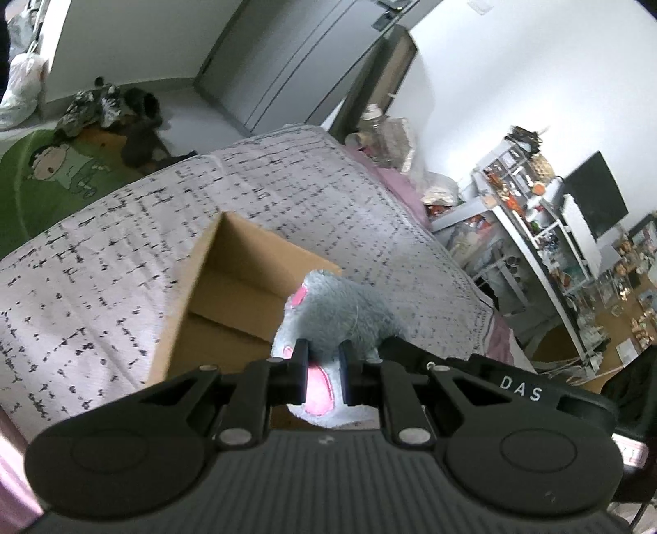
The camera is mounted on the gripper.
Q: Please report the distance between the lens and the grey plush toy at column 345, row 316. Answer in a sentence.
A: Seen from the camera, the grey plush toy at column 345, row 316 lies at a depth of 6.2 in.
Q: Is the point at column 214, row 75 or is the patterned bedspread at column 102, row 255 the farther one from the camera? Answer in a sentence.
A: Given the point at column 214, row 75 and the patterned bedspread at column 102, row 255, the farther one from the lens is the point at column 214, row 75.
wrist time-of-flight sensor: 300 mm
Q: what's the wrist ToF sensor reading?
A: 300 mm
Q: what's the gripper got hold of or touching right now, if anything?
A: It's at a fluffy grey plush toy with pink parts, which sits between the jaws.
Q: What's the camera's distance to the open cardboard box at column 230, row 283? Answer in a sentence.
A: The range from the camera to the open cardboard box at column 230, row 283 is 14.2 in.
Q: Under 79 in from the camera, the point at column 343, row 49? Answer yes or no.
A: yes
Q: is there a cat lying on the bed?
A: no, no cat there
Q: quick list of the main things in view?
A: bed, box, plush toy, shoes, green rug, desk, monitor
